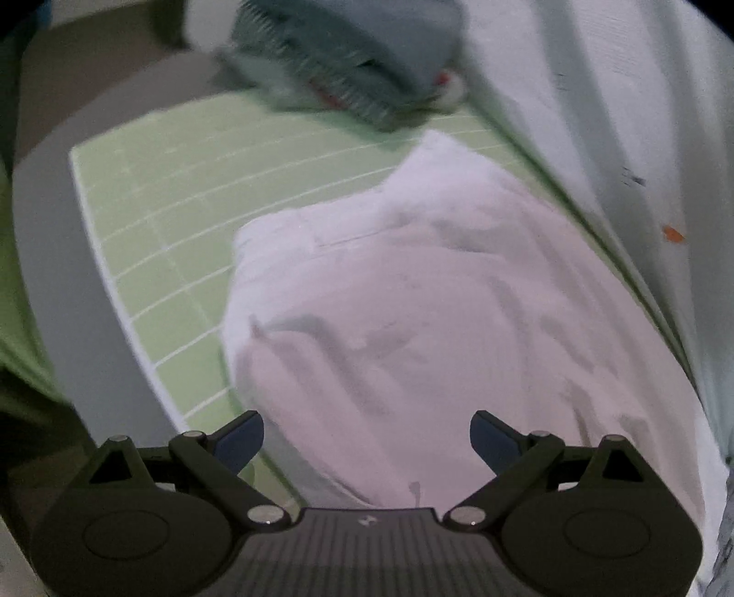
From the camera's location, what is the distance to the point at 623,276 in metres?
0.465

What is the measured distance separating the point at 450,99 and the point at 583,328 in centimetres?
38.8

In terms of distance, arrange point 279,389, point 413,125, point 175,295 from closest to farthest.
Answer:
point 279,389 → point 175,295 → point 413,125

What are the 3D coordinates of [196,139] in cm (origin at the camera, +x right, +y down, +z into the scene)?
(-16.8, -18.8, 26.3)

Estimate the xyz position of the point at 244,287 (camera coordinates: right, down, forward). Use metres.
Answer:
(-0.077, -0.028, 0.201)

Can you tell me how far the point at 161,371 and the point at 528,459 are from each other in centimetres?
19.7

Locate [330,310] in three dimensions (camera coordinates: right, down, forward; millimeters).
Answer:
(-23, -13, 205)

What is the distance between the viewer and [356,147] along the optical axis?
0.333m

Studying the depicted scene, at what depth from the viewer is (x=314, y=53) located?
0.872ft

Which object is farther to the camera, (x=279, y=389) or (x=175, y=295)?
(x=175, y=295)

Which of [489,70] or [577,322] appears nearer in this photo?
[577,322]

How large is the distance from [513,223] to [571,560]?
1.156ft

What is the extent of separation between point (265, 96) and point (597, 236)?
54.7 centimetres

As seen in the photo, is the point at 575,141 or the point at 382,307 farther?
the point at 575,141

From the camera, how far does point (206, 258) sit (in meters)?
0.221

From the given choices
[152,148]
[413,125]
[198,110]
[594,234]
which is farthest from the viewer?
[594,234]

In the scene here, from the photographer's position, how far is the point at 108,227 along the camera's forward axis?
20.0 cm

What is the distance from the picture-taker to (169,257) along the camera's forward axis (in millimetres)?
210

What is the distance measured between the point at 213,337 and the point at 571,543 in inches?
8.25

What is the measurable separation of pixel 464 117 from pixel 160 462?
0.601 m

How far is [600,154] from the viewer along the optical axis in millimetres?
399

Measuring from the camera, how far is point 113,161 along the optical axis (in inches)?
8.77

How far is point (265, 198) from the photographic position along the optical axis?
10.29 inches
